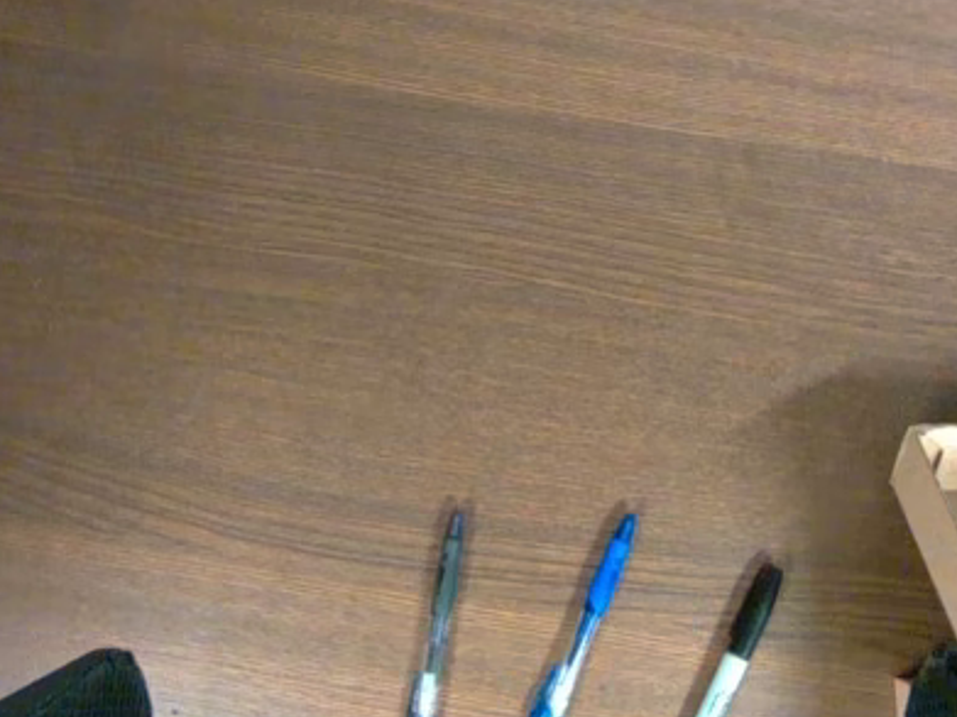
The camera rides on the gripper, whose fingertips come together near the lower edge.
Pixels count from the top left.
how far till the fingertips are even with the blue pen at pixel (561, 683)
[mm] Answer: 239 millimeters
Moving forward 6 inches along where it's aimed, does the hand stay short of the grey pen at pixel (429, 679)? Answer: Yep
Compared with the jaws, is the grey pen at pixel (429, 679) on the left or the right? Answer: Left
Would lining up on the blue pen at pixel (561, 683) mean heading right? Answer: Yep
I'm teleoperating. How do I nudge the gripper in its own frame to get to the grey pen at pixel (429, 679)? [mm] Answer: 58 millimeters left, then 241 millimeters down, then 242 millimeters forward
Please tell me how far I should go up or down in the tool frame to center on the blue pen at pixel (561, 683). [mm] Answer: 241 millimeters down
